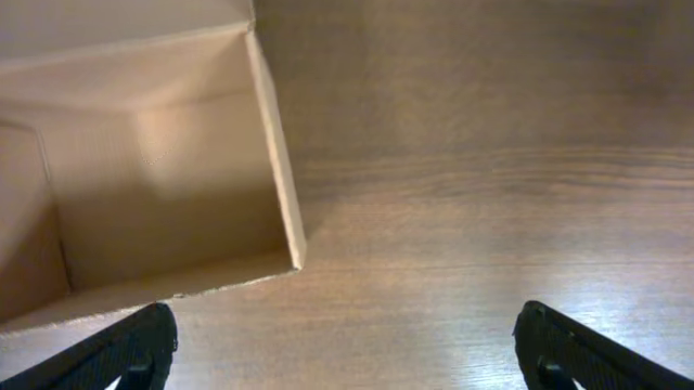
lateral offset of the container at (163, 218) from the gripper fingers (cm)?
14.8 cm left.

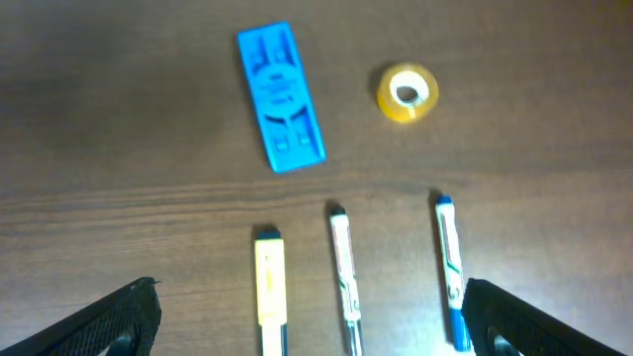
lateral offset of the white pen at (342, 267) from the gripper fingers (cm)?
2.5 cm right.

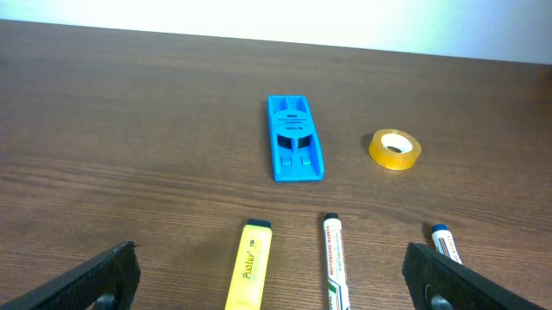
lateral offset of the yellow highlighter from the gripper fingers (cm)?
1.9 cm left.

